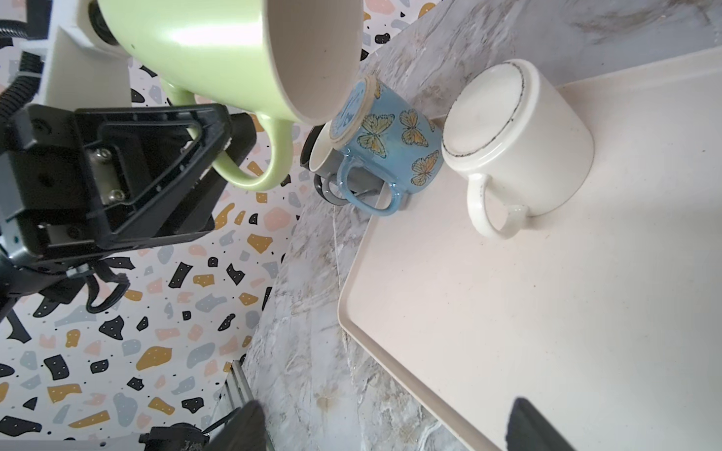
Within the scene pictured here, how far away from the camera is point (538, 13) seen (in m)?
0.34

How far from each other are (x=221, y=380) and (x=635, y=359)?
799 millimetres

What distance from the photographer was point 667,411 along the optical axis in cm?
15.1

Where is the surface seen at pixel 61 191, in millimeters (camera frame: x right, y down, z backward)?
(-144, -15, -173)

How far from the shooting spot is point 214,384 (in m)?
0.76

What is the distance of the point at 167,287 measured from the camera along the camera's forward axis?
71.9 cm

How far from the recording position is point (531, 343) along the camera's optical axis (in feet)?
0.72

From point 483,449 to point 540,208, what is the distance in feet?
0.54

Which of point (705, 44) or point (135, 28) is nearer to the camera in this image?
point (135, 28)

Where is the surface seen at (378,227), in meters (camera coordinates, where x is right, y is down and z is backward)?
(0.025, 0.003, -0.448)

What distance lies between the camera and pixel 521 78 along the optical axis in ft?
0.68

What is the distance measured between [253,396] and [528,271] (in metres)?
0.55

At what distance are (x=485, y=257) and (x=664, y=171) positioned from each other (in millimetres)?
132

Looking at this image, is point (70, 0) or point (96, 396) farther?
point (96, 396)

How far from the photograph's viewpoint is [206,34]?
132mm

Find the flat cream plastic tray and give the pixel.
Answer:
(637, 319)

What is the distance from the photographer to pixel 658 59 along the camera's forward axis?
217mm

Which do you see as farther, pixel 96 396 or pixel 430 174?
pixel 96 396
